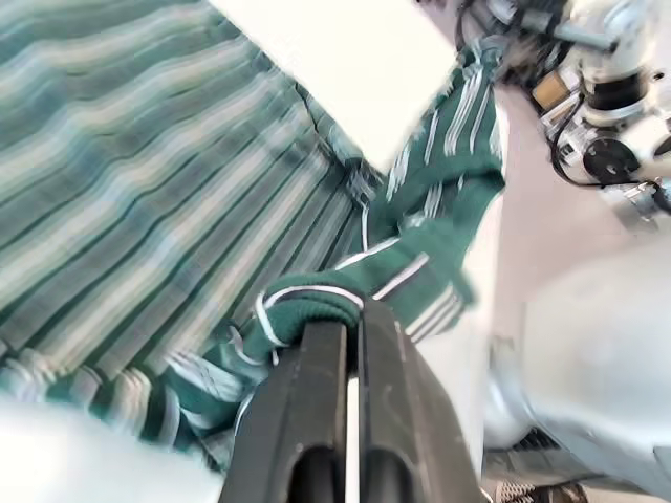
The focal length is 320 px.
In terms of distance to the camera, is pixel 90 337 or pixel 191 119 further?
pixel 191 119

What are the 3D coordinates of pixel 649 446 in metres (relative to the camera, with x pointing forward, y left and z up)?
(0.202, -0.200, -0.114)

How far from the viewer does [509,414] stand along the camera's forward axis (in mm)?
302

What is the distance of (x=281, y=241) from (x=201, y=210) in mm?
58

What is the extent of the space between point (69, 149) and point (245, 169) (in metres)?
0.10

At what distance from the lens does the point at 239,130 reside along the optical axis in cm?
25.6

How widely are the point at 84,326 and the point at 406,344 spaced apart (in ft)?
0.53

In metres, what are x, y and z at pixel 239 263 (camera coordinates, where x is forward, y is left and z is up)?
(0.212, 0.069, 0.006)

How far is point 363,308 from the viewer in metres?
0.08

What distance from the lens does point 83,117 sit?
7.44 inches

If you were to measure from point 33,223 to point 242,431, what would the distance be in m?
0.17

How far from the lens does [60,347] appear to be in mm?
145

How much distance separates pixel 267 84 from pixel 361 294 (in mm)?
287

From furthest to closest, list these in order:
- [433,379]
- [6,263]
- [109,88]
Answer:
[109,88] > [6,263] > [433,379]

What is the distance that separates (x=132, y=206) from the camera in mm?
186

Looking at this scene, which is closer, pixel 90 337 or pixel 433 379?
pixel 433 379

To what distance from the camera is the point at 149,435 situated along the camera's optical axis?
138mm

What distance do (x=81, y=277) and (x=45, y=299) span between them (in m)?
0.02

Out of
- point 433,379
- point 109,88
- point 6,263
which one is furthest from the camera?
point 109,88

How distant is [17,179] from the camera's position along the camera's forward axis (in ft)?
0.51

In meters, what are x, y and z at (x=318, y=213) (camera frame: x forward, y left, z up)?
(0.269, 0.021, 0.051)

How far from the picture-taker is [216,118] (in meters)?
0.25
